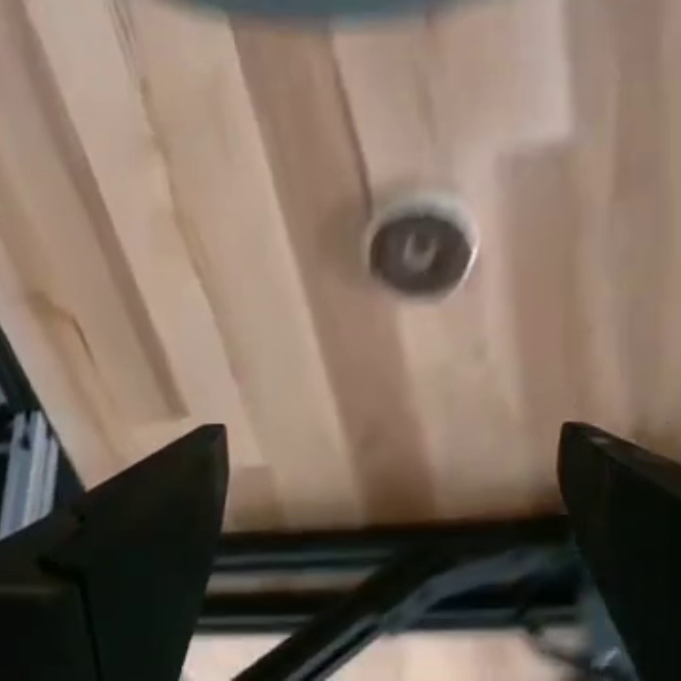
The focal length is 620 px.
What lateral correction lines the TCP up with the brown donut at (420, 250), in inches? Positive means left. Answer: -0.9
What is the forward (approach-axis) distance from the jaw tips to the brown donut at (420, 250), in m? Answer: 0.173
